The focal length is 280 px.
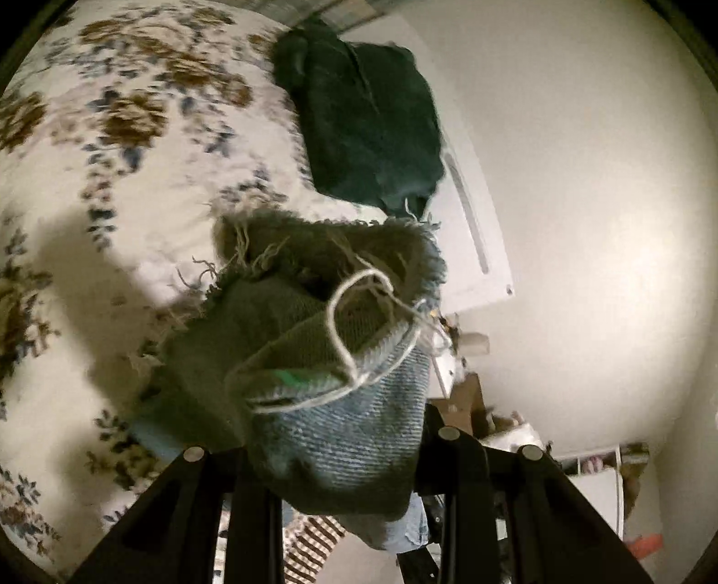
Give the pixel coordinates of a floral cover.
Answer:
[85,189]

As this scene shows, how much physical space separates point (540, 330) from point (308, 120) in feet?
6.289

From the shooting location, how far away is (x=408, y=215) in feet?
4.918

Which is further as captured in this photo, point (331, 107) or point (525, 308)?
point (525, 308)

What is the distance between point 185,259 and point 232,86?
1.924 feet

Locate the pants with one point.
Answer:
(331, 362)

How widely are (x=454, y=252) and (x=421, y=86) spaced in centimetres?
101.2

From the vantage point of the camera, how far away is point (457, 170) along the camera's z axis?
4.785ft

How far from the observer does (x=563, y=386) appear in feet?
5.771

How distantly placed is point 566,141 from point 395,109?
3.476ft

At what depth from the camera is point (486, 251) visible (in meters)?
1.618

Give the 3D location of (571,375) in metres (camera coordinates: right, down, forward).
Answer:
(1.701, 0.642, 1.692)

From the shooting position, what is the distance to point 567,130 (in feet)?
3.547

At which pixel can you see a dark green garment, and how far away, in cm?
(367, 125), 96.4 cm

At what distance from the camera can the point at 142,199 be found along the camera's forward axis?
39.0 cm

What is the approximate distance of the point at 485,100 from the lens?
4.013 ft

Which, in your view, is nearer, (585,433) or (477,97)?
(477,97)

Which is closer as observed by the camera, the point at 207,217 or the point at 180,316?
the point at 180,316

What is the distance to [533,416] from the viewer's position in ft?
6.567

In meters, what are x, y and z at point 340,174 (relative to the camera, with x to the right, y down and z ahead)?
(-0.068, -0.432, 0.969)
